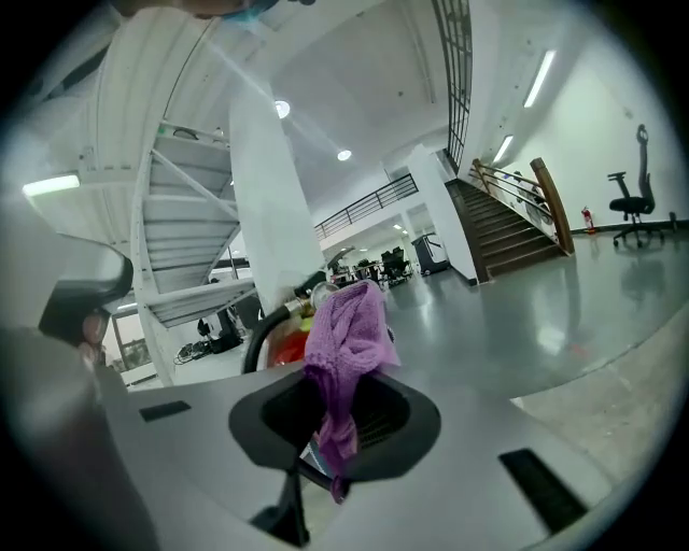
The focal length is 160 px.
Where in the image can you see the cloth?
[345, 329]

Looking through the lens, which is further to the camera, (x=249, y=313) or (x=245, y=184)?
(x=249, y=313)

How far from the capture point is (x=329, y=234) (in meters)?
6.811

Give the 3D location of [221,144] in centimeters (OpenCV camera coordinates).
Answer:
(-71.1, -78.3, 66.7)

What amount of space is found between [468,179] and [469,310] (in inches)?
182.41

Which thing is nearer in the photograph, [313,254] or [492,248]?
[313,254]

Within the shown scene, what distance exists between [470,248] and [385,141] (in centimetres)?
571.4

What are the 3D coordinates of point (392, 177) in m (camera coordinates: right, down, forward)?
(2.073, -4.071, 5.853)

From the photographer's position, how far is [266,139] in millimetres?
616

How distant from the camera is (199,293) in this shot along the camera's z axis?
1.602ft

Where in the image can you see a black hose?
(255, 342)

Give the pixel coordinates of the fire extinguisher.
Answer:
(277, 351)

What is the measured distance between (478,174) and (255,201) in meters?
4.913

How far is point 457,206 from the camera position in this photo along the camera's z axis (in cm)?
162.1

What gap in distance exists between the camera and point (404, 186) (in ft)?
17.239

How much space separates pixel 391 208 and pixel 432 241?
2453mm

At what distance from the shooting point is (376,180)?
5.773 metres

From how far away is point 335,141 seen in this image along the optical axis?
15.129ft

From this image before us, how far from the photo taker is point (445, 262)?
11.889 ft

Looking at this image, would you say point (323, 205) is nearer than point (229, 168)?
No
